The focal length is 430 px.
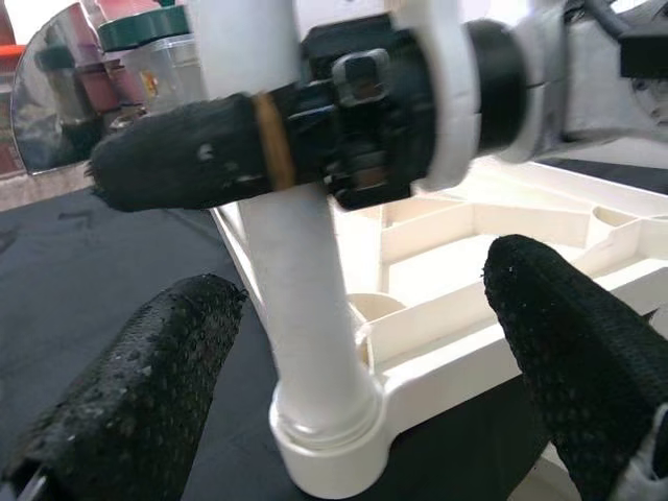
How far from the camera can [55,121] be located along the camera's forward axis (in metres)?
0.965

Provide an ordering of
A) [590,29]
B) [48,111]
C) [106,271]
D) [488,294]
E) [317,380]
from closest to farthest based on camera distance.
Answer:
[488,294] → [590,29] → [317,380] → [106,271] → [48,111]

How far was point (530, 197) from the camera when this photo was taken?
1.267 ft

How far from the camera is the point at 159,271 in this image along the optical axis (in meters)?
0.417

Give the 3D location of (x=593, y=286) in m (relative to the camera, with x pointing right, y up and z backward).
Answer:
(0.044, -0.007, -0.073)

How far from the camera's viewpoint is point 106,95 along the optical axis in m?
1.072

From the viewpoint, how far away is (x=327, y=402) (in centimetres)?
18.6

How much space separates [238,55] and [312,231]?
59mm

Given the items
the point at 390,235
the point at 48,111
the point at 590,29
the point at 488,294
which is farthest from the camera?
the point at 48,111

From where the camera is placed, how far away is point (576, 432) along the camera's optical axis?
6.6 cm

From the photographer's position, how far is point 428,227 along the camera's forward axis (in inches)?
14.45

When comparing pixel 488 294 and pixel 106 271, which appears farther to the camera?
pixel 106 271

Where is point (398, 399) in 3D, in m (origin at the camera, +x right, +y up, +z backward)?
(0.030, -0.075, -0.209)

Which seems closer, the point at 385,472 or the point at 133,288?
the point at 385,472

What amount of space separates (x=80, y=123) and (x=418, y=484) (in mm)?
1111

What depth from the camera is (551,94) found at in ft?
0.444

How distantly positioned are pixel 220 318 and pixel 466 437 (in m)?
0.199

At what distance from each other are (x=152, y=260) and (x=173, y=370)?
1.338ft

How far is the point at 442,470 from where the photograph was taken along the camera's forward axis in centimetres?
22.7

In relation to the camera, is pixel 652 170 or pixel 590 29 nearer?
pixel 590 29

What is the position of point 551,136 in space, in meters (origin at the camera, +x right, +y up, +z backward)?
(0.072, 0.037, -0.143)

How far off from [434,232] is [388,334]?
159 mm

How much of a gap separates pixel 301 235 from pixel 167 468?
3.54 inches
